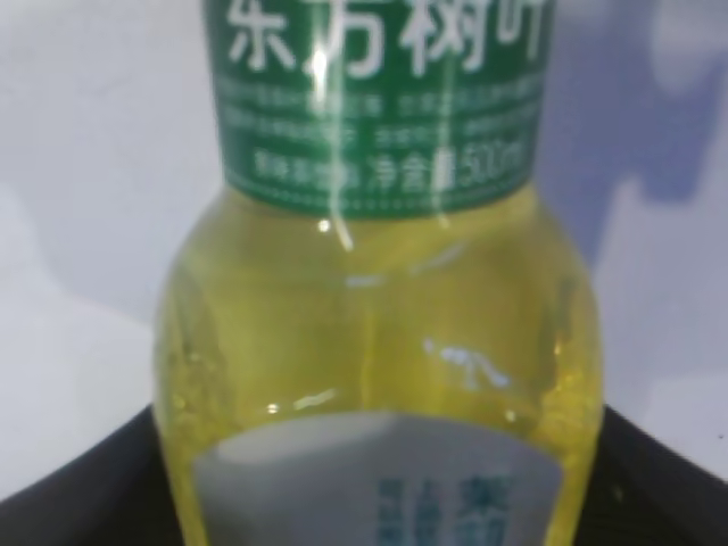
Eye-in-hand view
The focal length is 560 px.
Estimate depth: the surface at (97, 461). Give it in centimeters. It's about 8.0 cm away.
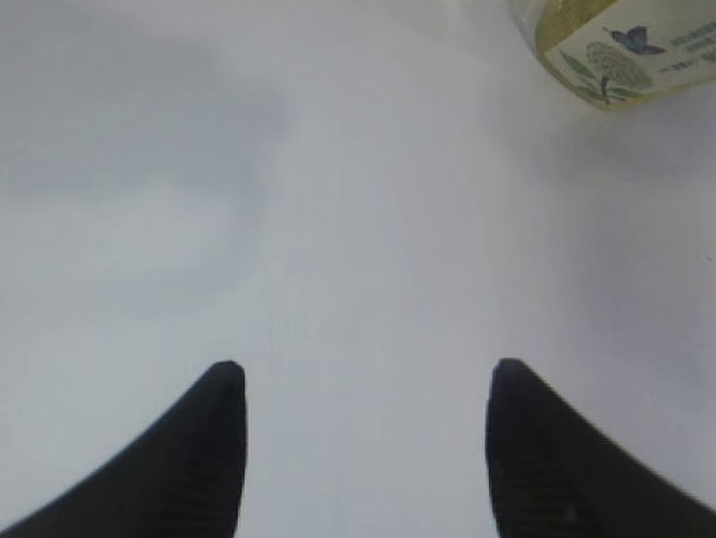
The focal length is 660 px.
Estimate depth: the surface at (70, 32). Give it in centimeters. It's about 27.2 cm away.
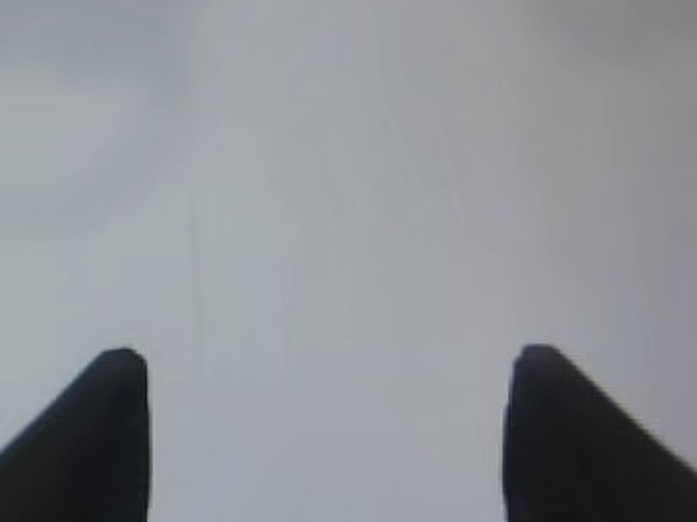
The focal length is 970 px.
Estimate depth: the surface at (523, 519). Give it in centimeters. It's about 11.5 cm away.
